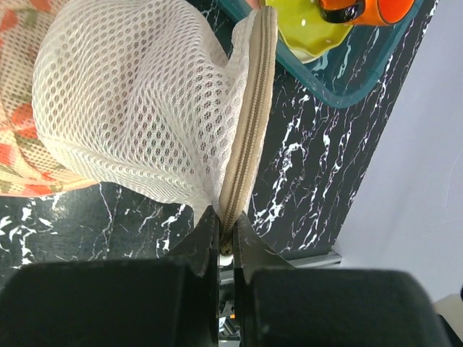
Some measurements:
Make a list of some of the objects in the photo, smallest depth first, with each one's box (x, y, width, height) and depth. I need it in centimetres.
orange patterned fabric: [0, 0, 95, 197]; 22.6 cm
yellow-green plastic bowl: [262, 0, 90, 57]; 35.3 cm
teal plastic tray: [218, 0, 206, 108]; 46.3 cm

